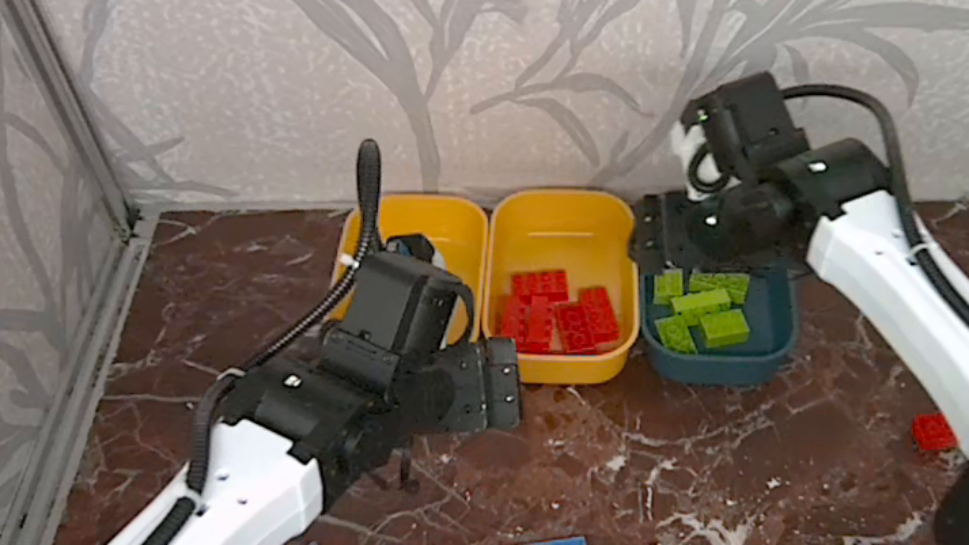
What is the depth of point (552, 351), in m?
1.087
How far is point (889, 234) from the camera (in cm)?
63.9
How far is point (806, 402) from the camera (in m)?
1.058
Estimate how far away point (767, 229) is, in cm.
69.0
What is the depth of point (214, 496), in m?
0.507
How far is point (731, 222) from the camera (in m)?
0.772
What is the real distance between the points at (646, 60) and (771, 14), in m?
0.143
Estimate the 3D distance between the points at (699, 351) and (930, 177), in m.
0.424
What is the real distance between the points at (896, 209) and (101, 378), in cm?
85.2
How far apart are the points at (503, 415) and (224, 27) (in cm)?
59.9
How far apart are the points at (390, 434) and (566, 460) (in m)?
0.444
